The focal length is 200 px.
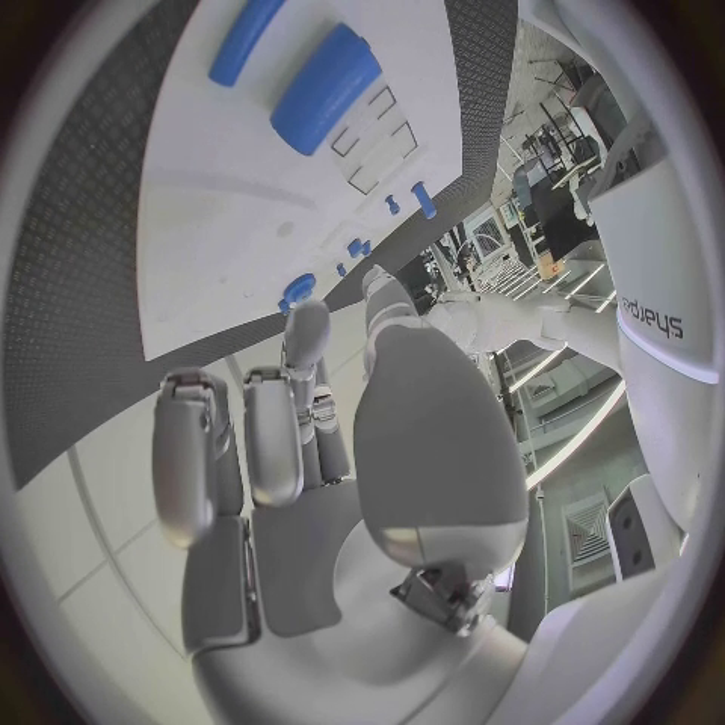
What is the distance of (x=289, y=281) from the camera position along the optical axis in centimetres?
30.9

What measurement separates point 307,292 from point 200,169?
0.25 metres

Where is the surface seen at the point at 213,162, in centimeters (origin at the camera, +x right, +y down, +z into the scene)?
(-8.8, -10.0, 8.5)

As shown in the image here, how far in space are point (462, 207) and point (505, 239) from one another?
221.4 centimetres

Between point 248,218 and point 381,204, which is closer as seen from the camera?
point 248,218

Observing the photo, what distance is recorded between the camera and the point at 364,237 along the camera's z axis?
31.3cm

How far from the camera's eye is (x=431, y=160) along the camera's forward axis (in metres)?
0.20

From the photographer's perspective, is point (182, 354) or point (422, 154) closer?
point (422, 154)

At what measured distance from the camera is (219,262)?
0.16 m

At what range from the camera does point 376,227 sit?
0.997ft

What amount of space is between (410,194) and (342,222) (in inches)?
4.44

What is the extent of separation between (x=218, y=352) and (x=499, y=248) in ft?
9.27

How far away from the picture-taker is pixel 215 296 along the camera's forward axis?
0.21 m

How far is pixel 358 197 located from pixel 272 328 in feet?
1.14

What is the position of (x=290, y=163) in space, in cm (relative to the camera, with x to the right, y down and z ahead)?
(-4.9, -12.1, 12.3)

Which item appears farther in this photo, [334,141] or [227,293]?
[227,293]

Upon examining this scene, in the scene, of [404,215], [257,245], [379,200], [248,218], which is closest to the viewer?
[248,218]

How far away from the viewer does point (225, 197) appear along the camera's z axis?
0.11 m

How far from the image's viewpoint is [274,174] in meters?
0.12

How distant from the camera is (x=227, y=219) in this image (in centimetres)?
13.1

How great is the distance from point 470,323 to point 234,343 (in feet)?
1.60

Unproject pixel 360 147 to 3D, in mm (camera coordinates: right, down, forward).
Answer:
(4, -140, 131)

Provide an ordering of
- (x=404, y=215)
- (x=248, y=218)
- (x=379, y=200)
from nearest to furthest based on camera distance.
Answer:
(x=248, y=218)
(x=379, y=200)
(x=404, y=215)
